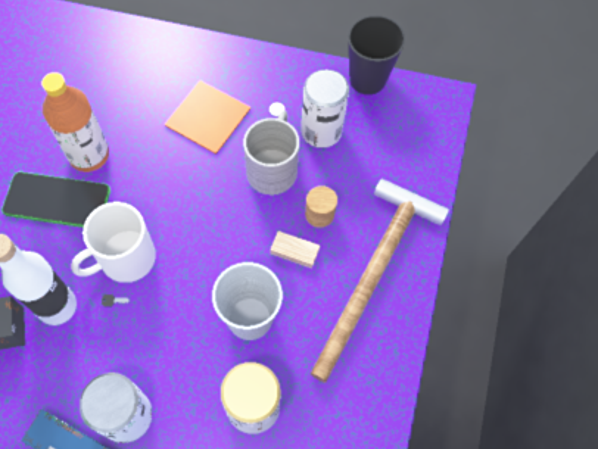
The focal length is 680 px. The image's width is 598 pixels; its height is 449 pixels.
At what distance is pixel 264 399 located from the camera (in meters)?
0.831

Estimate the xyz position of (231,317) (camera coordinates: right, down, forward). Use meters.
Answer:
(-0.097, 0.134, 0.982)

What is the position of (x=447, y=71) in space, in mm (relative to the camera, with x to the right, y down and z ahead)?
(411, -428, 1963)

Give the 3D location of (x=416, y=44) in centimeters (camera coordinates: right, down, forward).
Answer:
(33.2, -51.2, 199.8)

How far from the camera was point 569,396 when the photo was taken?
109.8 cm

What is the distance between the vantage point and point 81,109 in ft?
3.137

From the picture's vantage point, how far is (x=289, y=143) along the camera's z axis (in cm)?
105.8

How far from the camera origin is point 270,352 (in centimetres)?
96.7

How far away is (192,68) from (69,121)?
0.928 ft

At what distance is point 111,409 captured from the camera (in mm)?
819

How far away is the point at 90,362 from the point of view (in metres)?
0.951

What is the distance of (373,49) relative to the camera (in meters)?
1.140

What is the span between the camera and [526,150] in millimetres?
1864
